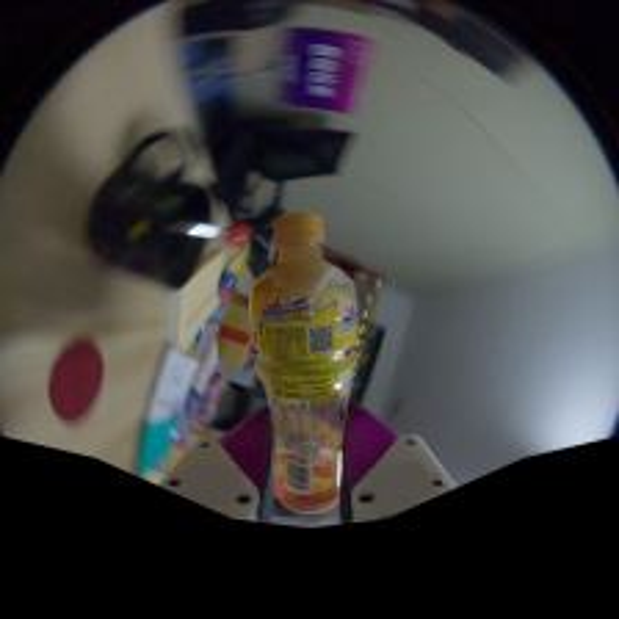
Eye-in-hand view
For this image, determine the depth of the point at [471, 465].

approximately 160 cm

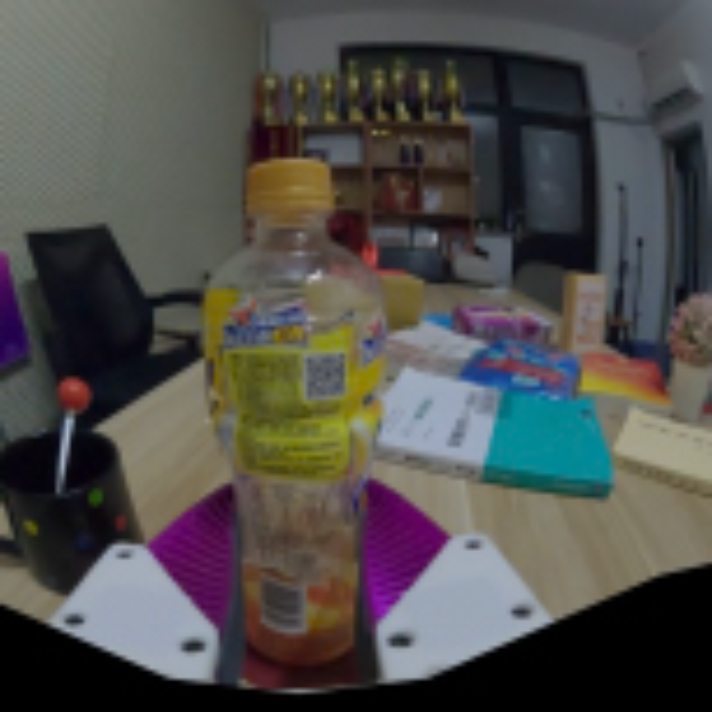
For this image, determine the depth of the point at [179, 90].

approximately 192 cm

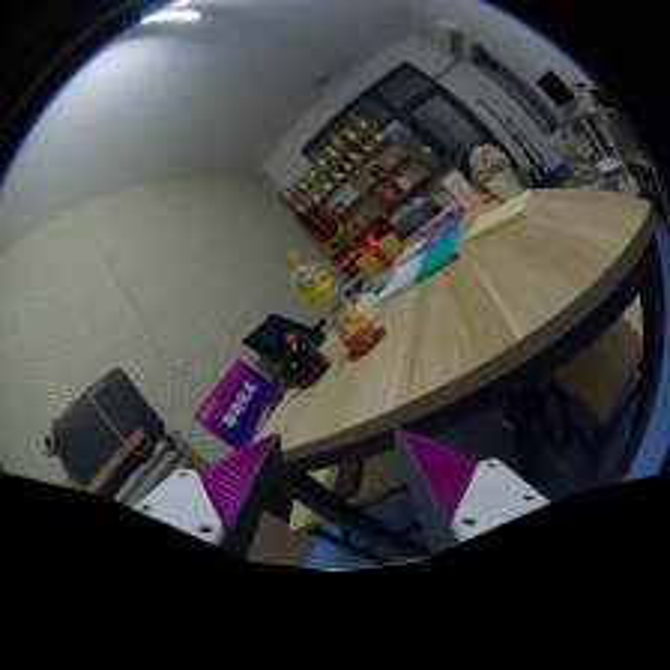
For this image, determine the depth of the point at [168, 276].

approximately 176 cm

